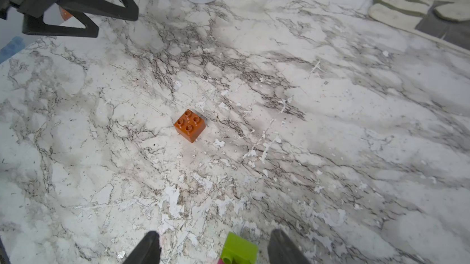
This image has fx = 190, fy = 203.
**Can I get the width of the orange square brick at (190,125)?**
approx. 36 millimetres

**Give the 3D distance separating the orange square brick at (190,125) and the lime green brick at (239,252).**
approx. 152 millimetres

**ok so the orange square brick at (190,125) and the lime green brick at (239,252), which one is further away from the camera in this shot**
the orange square brick

